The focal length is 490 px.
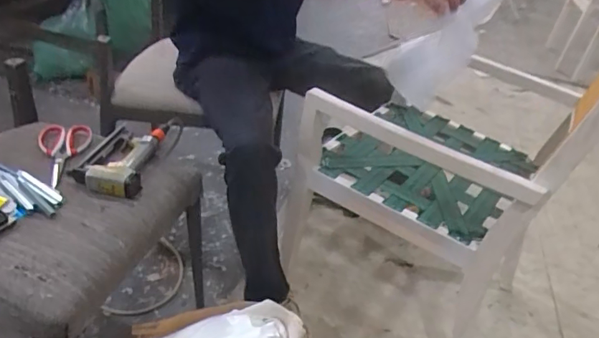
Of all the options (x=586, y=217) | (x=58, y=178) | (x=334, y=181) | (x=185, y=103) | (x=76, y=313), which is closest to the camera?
(x=76, y=313)

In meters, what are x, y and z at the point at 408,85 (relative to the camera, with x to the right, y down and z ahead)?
(0.275, -0.210, 1.230)

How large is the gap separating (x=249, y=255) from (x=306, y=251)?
37.6cm

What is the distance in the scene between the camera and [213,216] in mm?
1600

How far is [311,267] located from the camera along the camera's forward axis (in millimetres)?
1426

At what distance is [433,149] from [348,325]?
638 mm

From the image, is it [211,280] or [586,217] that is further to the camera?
[586,217]

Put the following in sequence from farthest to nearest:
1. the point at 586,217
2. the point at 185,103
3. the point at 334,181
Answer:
1. the point at 586,217
2. the point at 185,103
3. the point at 334,181

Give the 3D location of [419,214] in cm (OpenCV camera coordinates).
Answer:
(24.9, 9.5, 100.7)

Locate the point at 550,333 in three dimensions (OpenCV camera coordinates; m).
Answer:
(0.699, 0.457, 1.356)

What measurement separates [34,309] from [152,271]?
0.657 metres

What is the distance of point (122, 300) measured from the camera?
1.253 meters

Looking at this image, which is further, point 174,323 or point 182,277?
point 182,277

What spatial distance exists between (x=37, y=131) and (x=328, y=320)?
833mm

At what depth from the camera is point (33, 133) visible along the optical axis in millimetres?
1010

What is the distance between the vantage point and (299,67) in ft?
4.510

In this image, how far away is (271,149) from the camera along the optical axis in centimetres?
108.1

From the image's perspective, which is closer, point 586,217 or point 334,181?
point 334,181

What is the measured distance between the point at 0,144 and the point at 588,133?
3.428ft

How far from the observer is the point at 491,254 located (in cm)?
94.3

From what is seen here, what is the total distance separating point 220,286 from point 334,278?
13.00 inches

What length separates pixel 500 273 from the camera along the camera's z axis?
1.445m

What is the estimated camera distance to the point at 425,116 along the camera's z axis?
1.368 meters
